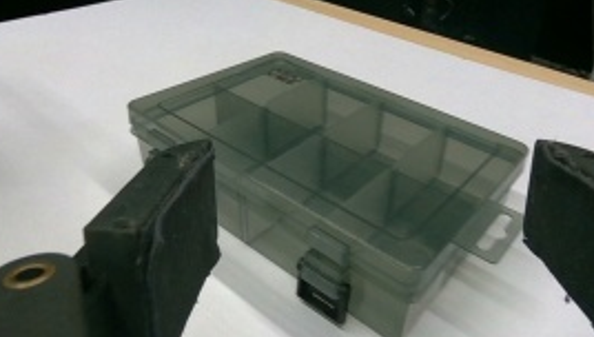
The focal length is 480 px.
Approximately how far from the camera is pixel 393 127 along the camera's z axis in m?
0.323

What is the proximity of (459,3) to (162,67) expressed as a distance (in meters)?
1.677

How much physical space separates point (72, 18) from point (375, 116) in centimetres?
40.0

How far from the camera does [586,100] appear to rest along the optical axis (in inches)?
16.05

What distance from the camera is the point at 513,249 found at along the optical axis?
263 mm

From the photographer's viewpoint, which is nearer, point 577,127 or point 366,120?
point 366,120

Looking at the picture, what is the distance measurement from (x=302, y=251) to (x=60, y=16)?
47.1cm

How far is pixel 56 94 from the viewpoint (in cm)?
40.1

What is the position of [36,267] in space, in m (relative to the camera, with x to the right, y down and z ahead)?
(-0.035, 0.013, 0.069)

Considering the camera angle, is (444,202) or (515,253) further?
(515,253)

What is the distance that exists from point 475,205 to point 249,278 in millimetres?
117

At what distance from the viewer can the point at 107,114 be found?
37.7 cm

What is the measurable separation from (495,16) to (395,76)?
5.002 ft

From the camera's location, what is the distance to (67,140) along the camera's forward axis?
348 mm

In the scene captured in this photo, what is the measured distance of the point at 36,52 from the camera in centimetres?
47.1

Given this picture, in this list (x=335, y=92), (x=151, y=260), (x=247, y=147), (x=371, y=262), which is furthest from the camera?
(x=335, y=92)

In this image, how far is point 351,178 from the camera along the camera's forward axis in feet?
0.916

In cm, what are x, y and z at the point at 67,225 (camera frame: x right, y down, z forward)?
(-12.6, 3.1, 27.7)

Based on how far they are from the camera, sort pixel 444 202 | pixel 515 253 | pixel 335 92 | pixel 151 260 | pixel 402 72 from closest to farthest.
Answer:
pixel 151 260, pixel 444 202, pixel 515 253, pixel 335 92, pixel 402 72

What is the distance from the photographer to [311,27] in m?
0.547

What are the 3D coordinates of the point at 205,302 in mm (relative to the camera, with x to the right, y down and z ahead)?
(-43, 63, 234)

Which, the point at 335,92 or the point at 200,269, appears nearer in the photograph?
the point at 200,269
